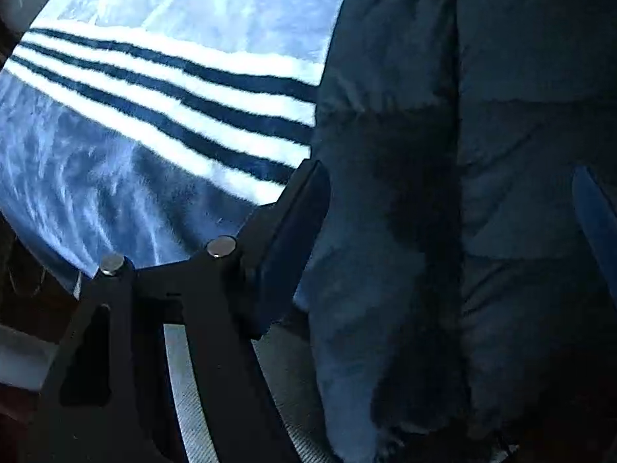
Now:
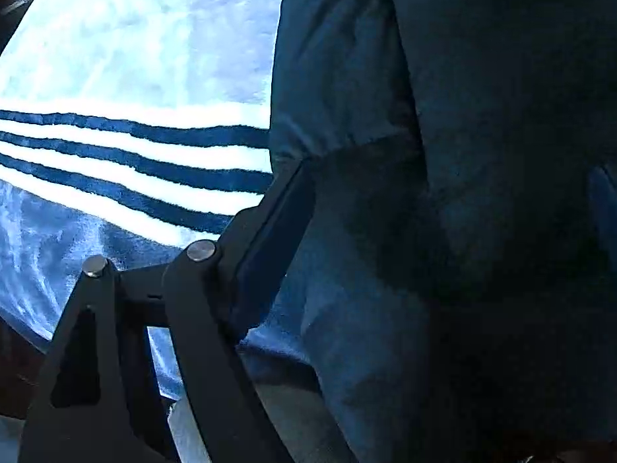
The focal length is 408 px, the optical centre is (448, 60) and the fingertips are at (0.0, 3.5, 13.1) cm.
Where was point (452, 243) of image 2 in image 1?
[469, 214]
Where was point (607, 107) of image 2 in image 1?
out of view
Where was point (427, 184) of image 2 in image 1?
[456, 155]
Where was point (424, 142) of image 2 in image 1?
[461, 117]
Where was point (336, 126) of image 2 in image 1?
[382, 89]
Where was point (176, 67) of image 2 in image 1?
[240, 16]
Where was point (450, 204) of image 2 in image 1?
[474, 177]
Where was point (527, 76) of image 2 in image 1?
[569, 72]
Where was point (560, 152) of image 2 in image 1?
[587, 146]
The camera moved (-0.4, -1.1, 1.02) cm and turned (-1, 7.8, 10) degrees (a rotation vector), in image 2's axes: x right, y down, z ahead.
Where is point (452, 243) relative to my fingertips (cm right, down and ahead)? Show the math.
Same point in image 1: (469, 214)
Lens distortion: too large to triangulate
Depth by eye ~ 13.8 cm
Right of the camera ~ 0.1 cm
Down from the camera ~ 6.7 cm
From the fingertips = (right, down, depth) - fingertips = (0.1, 6.7, 13.8) - (0.0, 3.5, 13.1) = (0.1, 3.2, 0.7) cm
Between the fingers? no
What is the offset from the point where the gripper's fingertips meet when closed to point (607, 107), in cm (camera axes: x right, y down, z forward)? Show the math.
Same point in image 1: out of view, so can't triangulate
Depth by eye ~ 15.7 cm
Right of the camera ~ 6.5 cm
Down from the camera ~ 1.9 cm
From the fingertips = (right, down, depth) - fingertips = (6.5, 1.9, 15.7) - (0.0, 3.5, 13.1) = (6.5, -1.6, 2.6) cm
Between the fingers? no
